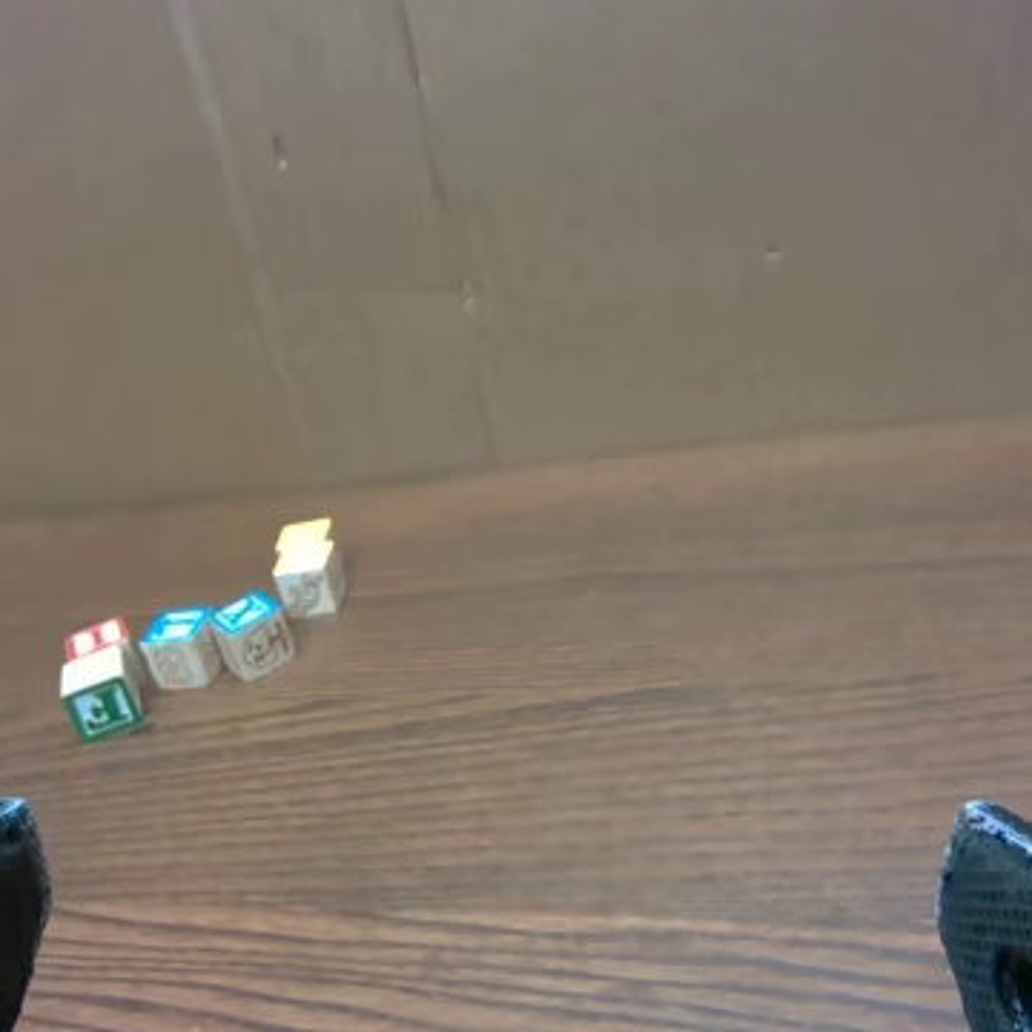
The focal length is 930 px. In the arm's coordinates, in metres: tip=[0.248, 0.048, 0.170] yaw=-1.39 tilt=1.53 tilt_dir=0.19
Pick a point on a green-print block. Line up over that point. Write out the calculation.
Green-print block: at (104, 706)
Spot straight below the gripper: below the picture
Gap right in the picture ≈ -0.227 m
Gap up in the picture ≈ 0.291 m
Picture right, in the arm's axes = (cos(yaw), sin(yaw)) = (cos(-1.39), sin(-1.39)) = (0.180, -0.984)
Picture up, in the arm's axes = (-sin(yaw), cos(yaw)) = (0.984, 0.180)
Move = gap right · picture right + gap up · picture up = -0.227 · (0.180, -0.984) + 0.291 · (0.984, 0.180) = (0.245, 0.276) m
Goal = tip + move = (0.248, 0.048) + (0.245, 0.276) = (0.493, 0.324) m
Length of the move = √(0.245² + 0.276²) = 0.369 m
Already lined up (within 0.02 m)? 0.369 ≥ 0.02, so no
